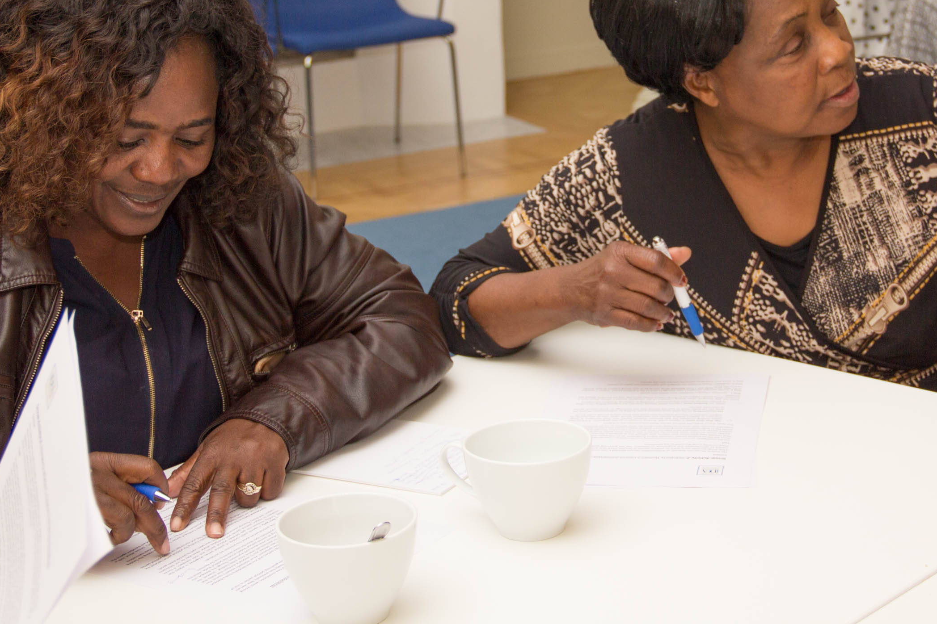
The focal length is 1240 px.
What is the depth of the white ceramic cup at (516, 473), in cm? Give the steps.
Opposite edges: (444, 471), (588, 470)
Real size ≈ 11.8 cm
Size in pixels = √((588 - 444)² + (471 - 470)²) = 144 px
Distance = focal length · real size / size in pixels = 1240 · 11.8 / 144 = 101.6 cm
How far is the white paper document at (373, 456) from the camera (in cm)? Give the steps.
Opposite edges: (305, 465), (451, 487)
Real size ≈ 14.5 cm
Size in pixels = √((451 - 305)² + (487 - 465)²) = 148 px
Distance = focal length · real size / size in pixels = 1240 · 14.5 / 148 = 121.5 cm
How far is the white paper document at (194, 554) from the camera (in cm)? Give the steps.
Opposite edges: (107, 560), (282, 558)
Real size ≈ 14.4 cm
Size in pixels = √((282 - 107)² + (560 - 558)²) = 175 px
Distance = focal length · real size / size in pixels = 1240 · 14.4 / 175 = 102.0 cm
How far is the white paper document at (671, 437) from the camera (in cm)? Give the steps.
Opposite edges: (547, 415), (762, 415)
Real size ≈ 21.4 cm
Size in pixels = 762 - 547 = 215 px
Distance = focal length · real size / size in pixels = 1240 · 21.4 / 215 = 123.4 cm
